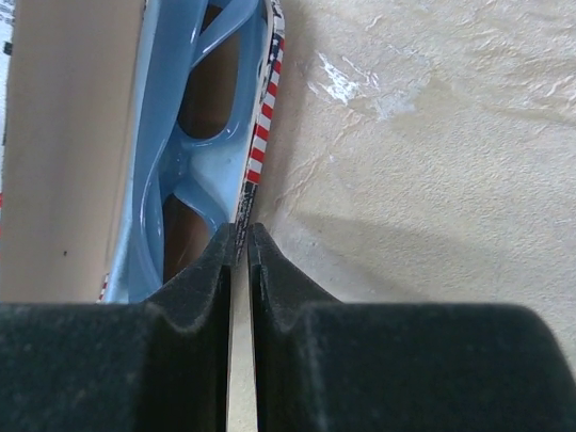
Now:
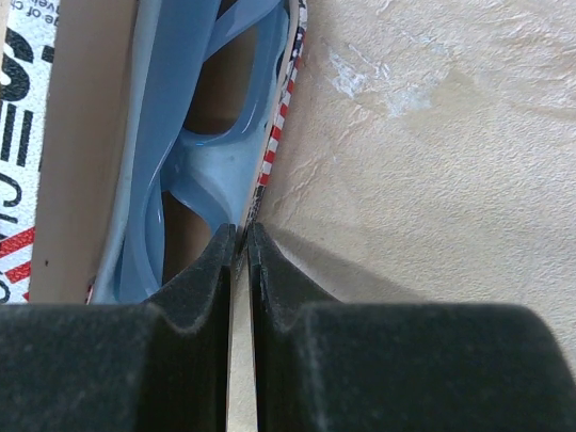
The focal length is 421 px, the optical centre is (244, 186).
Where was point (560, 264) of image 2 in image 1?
[530, 245]
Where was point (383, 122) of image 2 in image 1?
[373, 124]
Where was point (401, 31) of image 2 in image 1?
[388, 44]
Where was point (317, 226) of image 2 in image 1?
[315, 220]
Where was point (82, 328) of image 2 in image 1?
on the gripper
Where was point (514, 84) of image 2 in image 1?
[486, 90]
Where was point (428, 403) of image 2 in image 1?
on the gripper
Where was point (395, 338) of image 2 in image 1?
on the gripper
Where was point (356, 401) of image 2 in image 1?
on the gripper
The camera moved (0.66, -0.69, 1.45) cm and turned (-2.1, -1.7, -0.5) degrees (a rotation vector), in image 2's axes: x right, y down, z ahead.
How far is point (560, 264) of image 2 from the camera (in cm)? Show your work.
In image 1: (530, 245)
Lens distortion: small
Without the rotation = (530, 245) rotated by (2.1, 1.7, 0.5) degrees = (547, 233)
Shift in y = 233 - 264 = -31 px
Pixels from centre = 233 - 186 = 47 px
Depth = (focal length × move down - pixels from centre × move ahead) / shift = (421 × (-0.69) - 47 × 1.45) / (-31) = (-290.49 - 68.15) / (-31) = -358.64 / (-31) = 11.6 cm
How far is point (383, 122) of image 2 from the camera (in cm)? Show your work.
In image 1: (373, 124)
Lens distortion: small
Without the rotation = (373, 124) rotated by (2.1, 1.7, 0.5) degrees = (388, 109)
Shift in y = 109 - 122 = -13 px
Pixels from centre = 109 - 186 = -77 px
Depth = (focal length × move down - pixels from centre × move ahead) / shift = (421 × (-0.69) - (-77) × 1.45) / (-13) = (-290.49 - (-111.65)) / (-13) = -178.84 / (-13) = 13.8 cm
